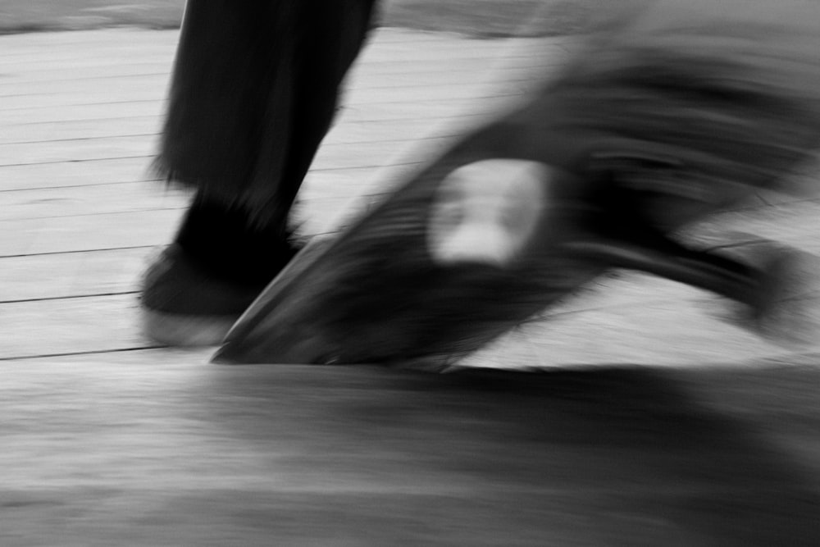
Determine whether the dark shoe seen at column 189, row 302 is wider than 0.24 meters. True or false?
False
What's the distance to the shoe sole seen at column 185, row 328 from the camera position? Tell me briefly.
Close to 2.16 meters.
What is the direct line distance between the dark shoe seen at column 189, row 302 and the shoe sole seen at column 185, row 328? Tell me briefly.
The distance is about 0.05 meters.
